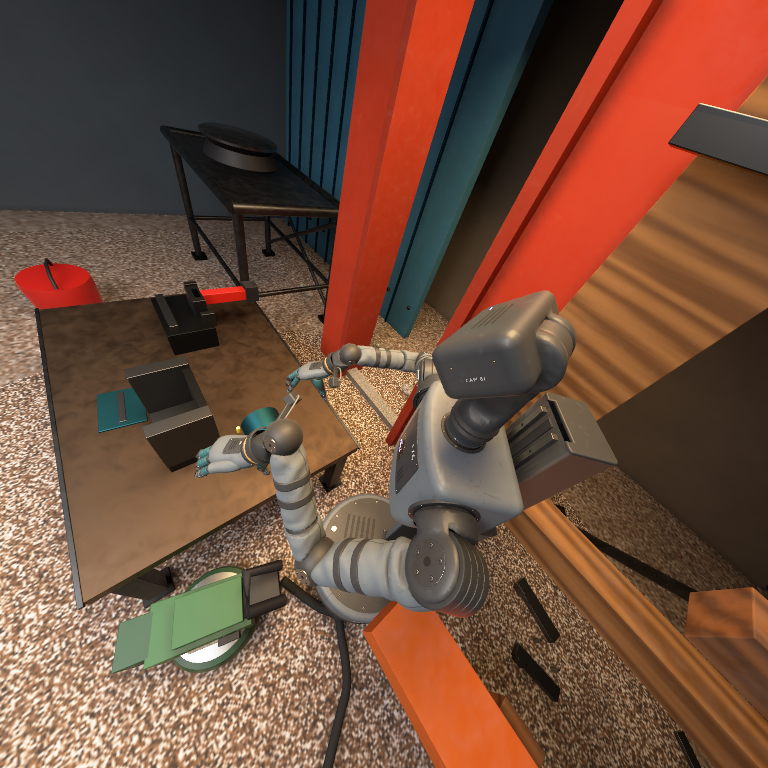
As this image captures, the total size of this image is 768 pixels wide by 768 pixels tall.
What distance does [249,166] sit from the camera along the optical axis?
63.33 inches

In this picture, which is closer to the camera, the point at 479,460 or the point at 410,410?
the point at 479,460

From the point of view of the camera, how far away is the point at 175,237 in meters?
2.52

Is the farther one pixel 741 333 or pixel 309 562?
pixel 741 333

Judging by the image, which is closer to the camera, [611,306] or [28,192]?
[611,306]

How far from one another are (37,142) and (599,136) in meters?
3.61

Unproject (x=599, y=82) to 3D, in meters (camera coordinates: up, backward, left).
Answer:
(0.623, -0.556, -0.446)

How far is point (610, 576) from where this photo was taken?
0.65 metres

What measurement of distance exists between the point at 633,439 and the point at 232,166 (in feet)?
10.55

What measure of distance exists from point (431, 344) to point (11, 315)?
108.94 inches

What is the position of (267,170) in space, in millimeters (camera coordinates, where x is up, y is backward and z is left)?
(1336, -1684, 729)

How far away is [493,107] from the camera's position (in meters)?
1.38

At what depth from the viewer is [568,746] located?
1023 mm

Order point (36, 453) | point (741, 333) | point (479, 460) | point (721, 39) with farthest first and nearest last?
1. point (741, 333)
2. point (36, 453)
3. point (721, 39)
4. point (479, 460)

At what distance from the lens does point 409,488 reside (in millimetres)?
454

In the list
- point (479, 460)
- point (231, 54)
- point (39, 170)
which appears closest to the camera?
point (479, 460)

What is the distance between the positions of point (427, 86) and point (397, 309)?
4.898 feet

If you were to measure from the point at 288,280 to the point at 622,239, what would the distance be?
2.50 m

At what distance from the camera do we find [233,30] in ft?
7.21

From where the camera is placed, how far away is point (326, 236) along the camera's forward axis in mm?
2826

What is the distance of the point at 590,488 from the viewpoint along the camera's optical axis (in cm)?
188.4

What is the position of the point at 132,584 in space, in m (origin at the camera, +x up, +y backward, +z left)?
(-0.593, -0.795, 0.743)

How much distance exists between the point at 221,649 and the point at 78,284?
1972 millimetres
